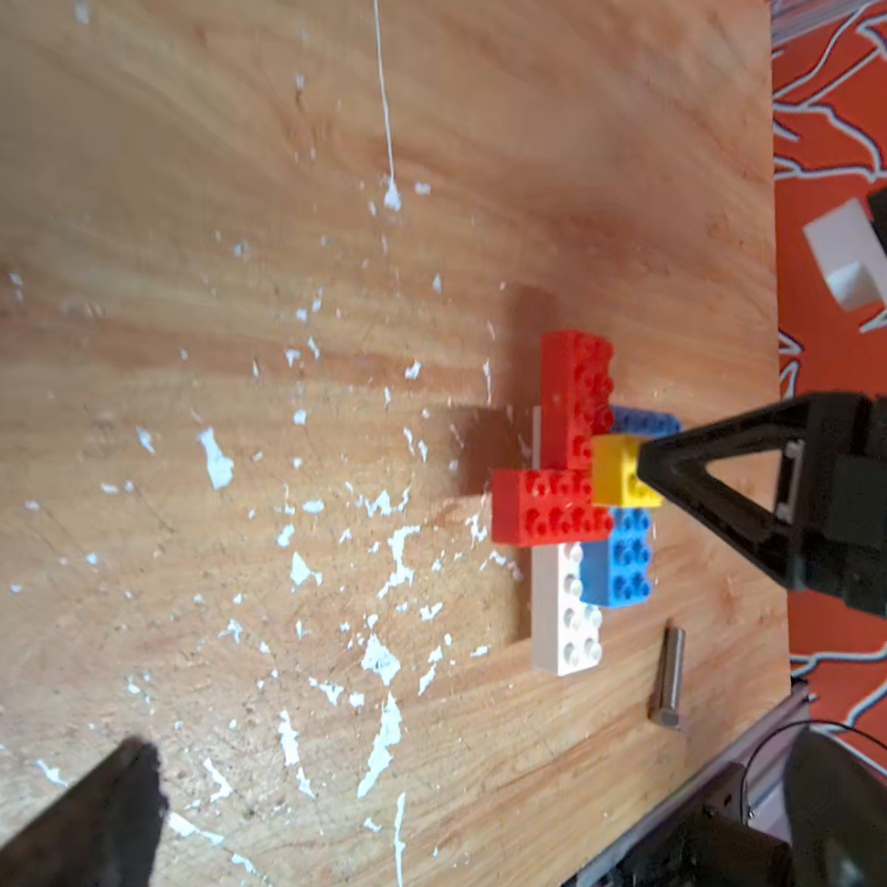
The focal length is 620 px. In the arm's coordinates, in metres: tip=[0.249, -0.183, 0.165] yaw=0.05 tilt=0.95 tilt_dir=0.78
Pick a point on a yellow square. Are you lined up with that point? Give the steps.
Yellow square: at (620, 489)
Where the gripper would land if lowered vertically: (123, 629)
Gap right in the image ≈ 0.205 m
Gap up in the image ≈ 0.042 m
Image right, in the arm's axes = (cos(yaw), sin(yaw)) = (cos(0.05), sin(0.05)) = (0.999, 0.050)
Image up, in the arm's axes = (-sin(yaw), cos(yaw)) = (-0.050, 0.999)
Move = gap right × image right + gap up × image up = 0.205 × (0.999, 0.050) + 0.042 × (-0.050, 0.999) = (0.203, 0.052) m
New position = tip + move = (0.249, -0.183) + (0.203, 0.052) = (0.452, -0.131) m
Length of the move = √(0.203² + 0.052²) = 0.210 m
Lined up (within 0.02 m)? 0.210 ≥ 0.02, so no
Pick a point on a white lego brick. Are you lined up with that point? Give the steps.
White lego brick: at (565, 621)
Where the gripper would land if lowered vertically: (123, 629)
Gap right in the image ≈ 0.207 m
Gap up in the image ≈ -0.022 m
Image right, in the arm's axes = (cos(yaw), sin(yaw)) = (cos(0.05), sin(0.05)) = (0.999, 0.050)
Image up, in the arm's axes = (-sin(yaw), cos(yaw)) = (-0.050, 0.999)
Move = gap right × image right + gap up × image up = 0.207 × (0.999, 0.050) + (-0.022) × (-0.050, 0.999) = (0.208, -0.012) m
New position = tip + move = (0.249, -0.183) + (0.208, -0.012) = (0.457, -0.195) m
Length of the move = √(0.208² + (-0.012)²) = 0.208 m
Lined up (within 0.02 m)? 0.208 ≥ 0.02, so no
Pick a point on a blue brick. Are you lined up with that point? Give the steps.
Blue brick: at (615, 561)
Where the gripper would land if lowered vertically: (123, 629)
Gap right in the image ≈ 0.225 m
Gap up in the image ≈ 0.007 m
Image right, in the arm's axes = (cos(yaw), sin(yaw)) = (cos(0.05), sin(0.05)) = (0.999, 0.050)
Image up, in the arm's axes = (-sin(yaw), cos(yaw)) = (-0.050, 0.999)
Move = gap right × image right + gap up × image up = 0.225 × (0.999, 0.050) + 0.007 × (-0.050, 0.999) = (0.224, 0.018) m
New position = tip + move = (0.249, -0.183) + (0.224, 0.018) = (0.473, -0.165) m
Length of the move = √(0.224² + 0.018²) = 0.225 m
Lined up (within 0.02 m)? 0.225 ≥ 0.02, so no
